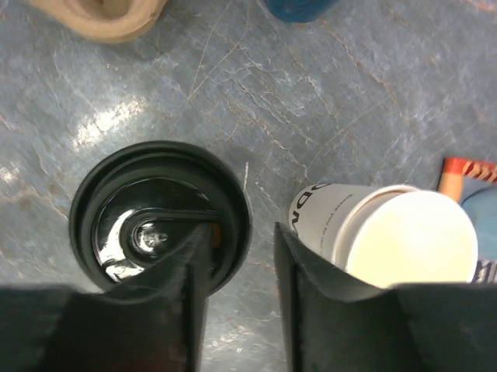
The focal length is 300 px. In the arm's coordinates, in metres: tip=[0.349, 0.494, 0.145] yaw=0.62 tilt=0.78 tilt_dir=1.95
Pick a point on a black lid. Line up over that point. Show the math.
Black lid: pixel (145, 197)
Spot straight below the gripper: (211, 194)
Error right in the picture ≈ -0.046 m
Error up in the picture ≈ 0.017 m
Picture right, in the arm's axes = (cos(yaw), sin(yaw)) = (cos(0.62), sin(0.62)) = (0.814, 0.581)
Picture up, in the arm's axes = (-sin(yaw), cos(yaw)) = (-0.581, 0.814)
Move = error right · picture right + error up · picture up = -0.046 · (0.814, 0.581) + 0.017 · (-0.581, 0.814) = (-0.047, -0.013) m
New position = tip + move = (0.349, 0.494) + (-0.047, -0.013) = (0.302, 0.481) m
Distance to move = √((-0.047)² + (-0.013)²) = 0.049 m
Already lined up (within 0.02 m)? 0.049 ≥ 0.02, so no
